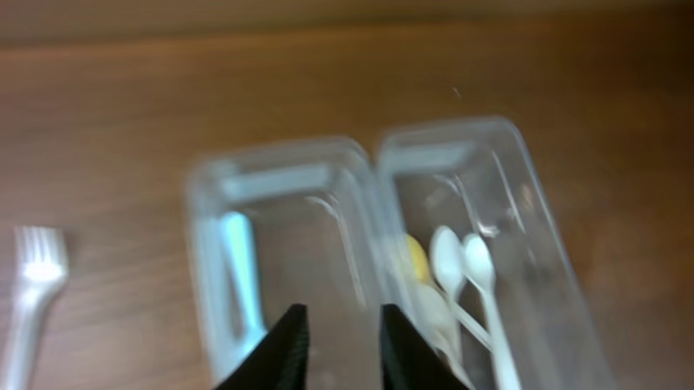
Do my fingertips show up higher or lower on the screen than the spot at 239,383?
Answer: higher
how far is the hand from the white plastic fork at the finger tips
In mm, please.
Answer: 331
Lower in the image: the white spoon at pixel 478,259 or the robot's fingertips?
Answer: the robot's fingertips
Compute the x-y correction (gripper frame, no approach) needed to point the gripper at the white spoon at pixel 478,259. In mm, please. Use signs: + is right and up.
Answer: [131, -140]
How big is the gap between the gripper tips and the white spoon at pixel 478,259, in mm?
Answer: 291
